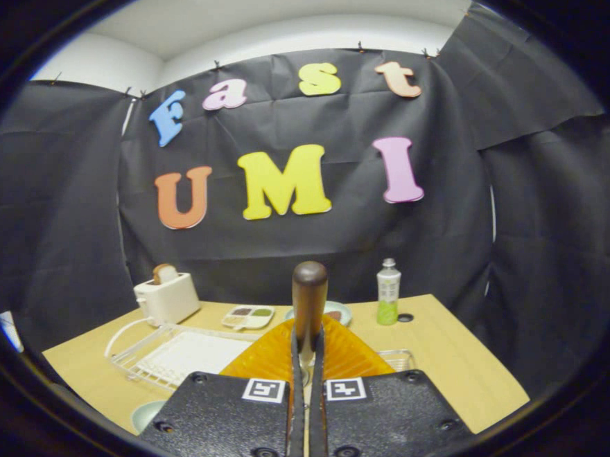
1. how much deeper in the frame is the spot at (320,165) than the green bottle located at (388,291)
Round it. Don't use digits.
thirty-two centimetres
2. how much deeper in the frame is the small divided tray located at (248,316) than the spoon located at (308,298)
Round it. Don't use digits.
fifty-seven centimetres
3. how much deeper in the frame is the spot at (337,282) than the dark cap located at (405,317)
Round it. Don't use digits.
thirty-two centimetres
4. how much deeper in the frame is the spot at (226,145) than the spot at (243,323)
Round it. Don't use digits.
twenty-five centimetres
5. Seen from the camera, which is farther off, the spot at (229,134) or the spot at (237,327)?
the spot at (229,134)
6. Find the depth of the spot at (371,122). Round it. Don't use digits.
eighty centimetres
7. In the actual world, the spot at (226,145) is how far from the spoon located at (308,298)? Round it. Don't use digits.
ninety-six centimetres
